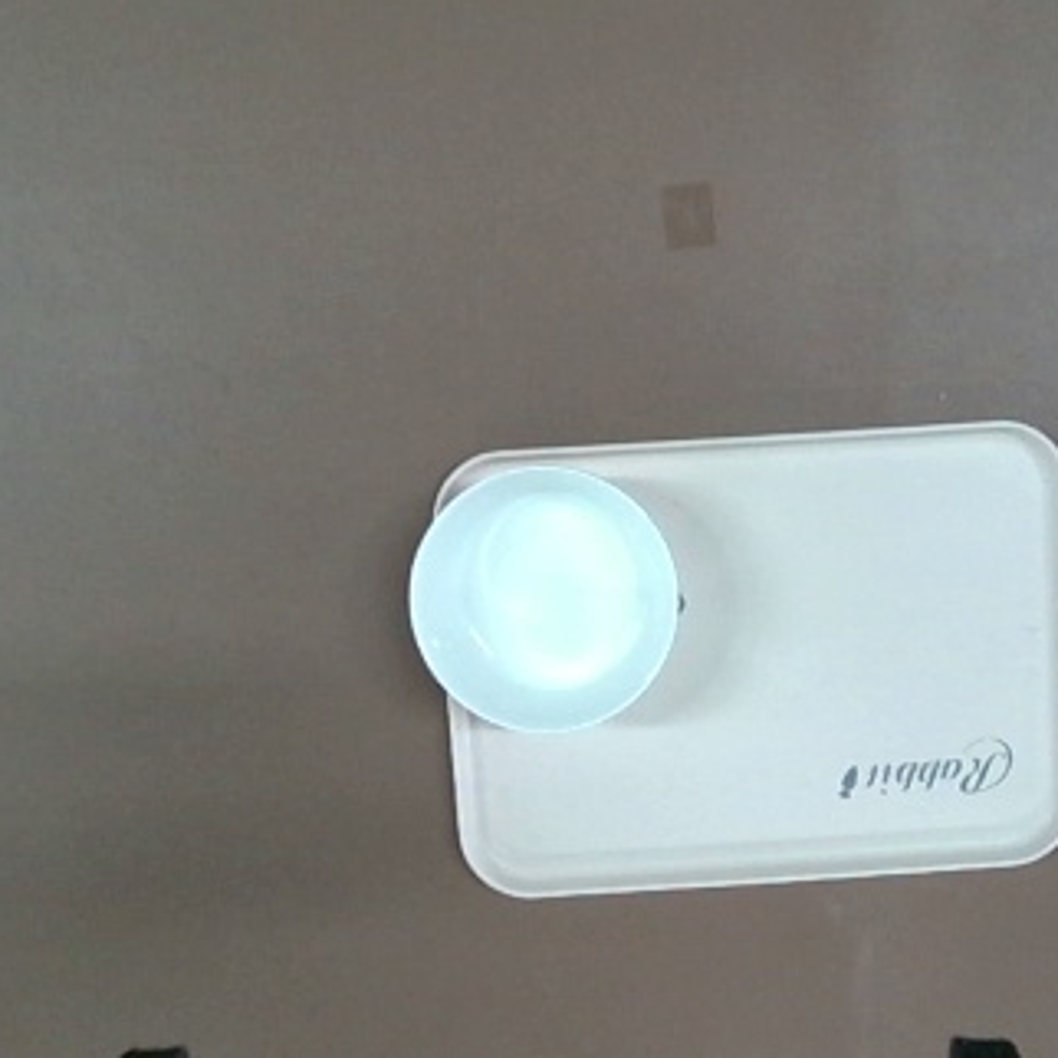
depth of the tray
24.6 inches.
Determine the physical width of the bowl.
4.8 inches.
What distance separates the bowl from the camera?
23.8 inches.
